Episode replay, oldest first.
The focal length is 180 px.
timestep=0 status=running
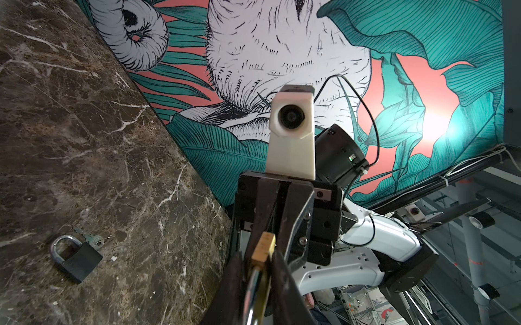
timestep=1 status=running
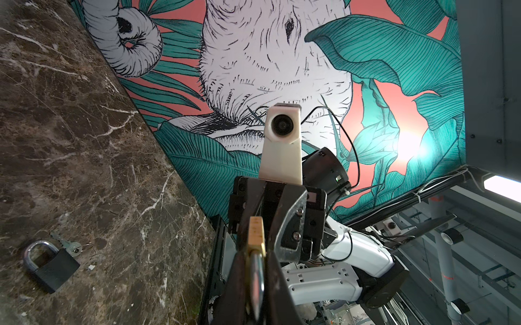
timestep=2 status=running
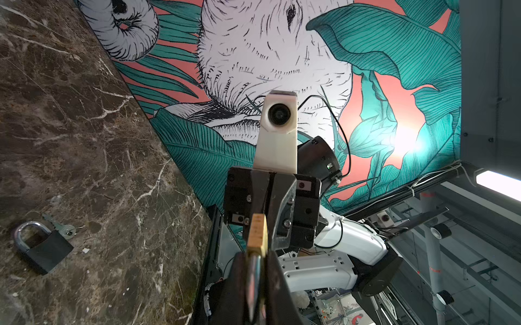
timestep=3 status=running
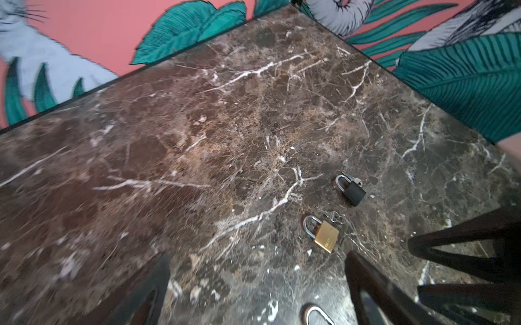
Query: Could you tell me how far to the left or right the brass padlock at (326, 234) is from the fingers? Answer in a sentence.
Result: My estimate is 10.9 cm to the right.
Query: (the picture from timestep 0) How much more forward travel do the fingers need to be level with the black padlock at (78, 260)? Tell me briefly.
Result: Approx. 7.6 cm.
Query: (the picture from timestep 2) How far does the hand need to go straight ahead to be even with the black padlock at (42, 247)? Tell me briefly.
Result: About 6.9 cm along the axis.
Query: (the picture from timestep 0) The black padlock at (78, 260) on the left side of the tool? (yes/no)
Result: Yes.
